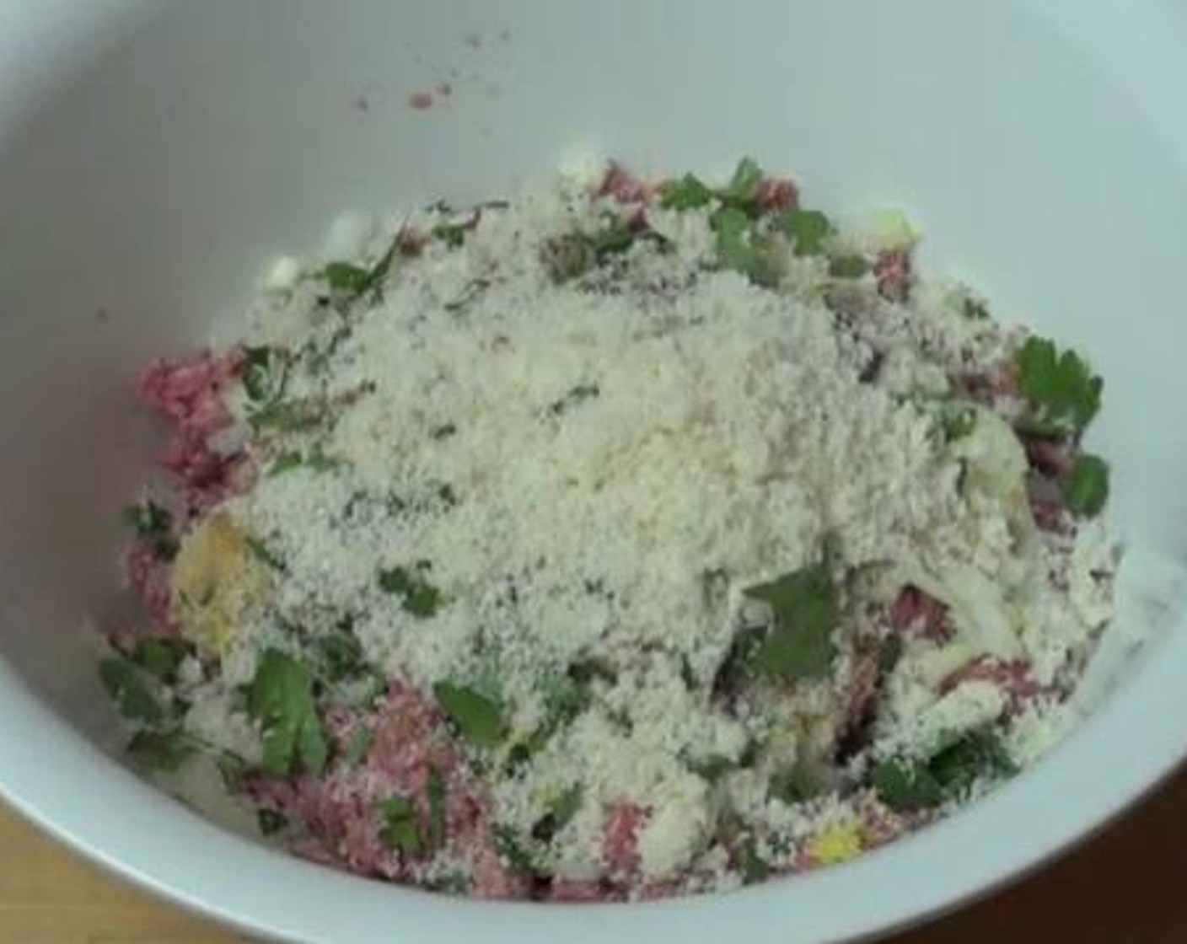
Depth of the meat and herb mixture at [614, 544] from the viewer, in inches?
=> 29 inches.
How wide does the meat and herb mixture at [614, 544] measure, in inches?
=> 7 inches.
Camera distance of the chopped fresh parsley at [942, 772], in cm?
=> 75 centimetres.
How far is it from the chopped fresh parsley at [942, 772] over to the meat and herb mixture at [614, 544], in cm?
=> 8 centimetres.
